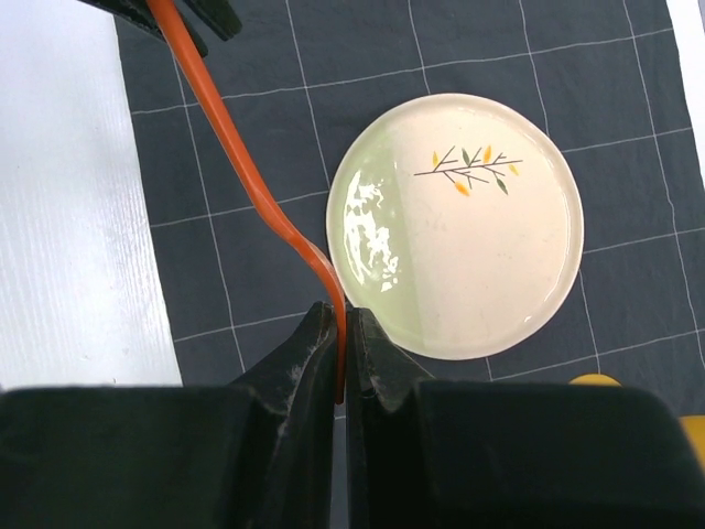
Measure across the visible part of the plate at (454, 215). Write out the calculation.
Actual span ≈ 21.0 cm
Opposite edges: (360, 136), (551, 316)
Apparent span = √((551 − 360)² + (316 − 136)²) = 262 px
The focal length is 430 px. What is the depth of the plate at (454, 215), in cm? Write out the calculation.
Depth = focal length × actual span ÷ apparent span = 430 × 21.0 ÷ 262 = 34.5 cm
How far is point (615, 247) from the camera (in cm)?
36.8
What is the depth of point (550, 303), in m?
0.350
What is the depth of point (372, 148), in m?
0.341
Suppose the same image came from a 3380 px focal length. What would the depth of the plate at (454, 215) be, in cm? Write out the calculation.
Depth = focal length × actual span ÷ apparent span = 3380 × 21.0 ÷ 262 = 270.9 cm
